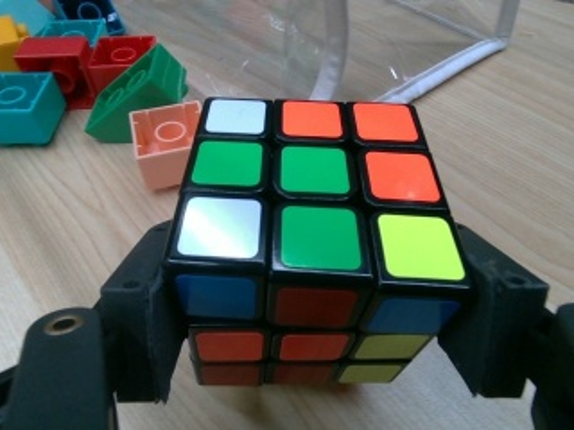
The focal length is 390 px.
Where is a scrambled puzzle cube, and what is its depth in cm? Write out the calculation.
Location: (314, 235)
Opposite edges: (171, 241), (458, 241)
Apparent size = 458 − 171 = 287 px
Real size ≈ 5.3 cm
Depth = focal length × real size / apparent size = 390 × 5.3 / 287 = 7.2 cm
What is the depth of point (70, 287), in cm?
14.6
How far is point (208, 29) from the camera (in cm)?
26.9
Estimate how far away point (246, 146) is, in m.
0.085
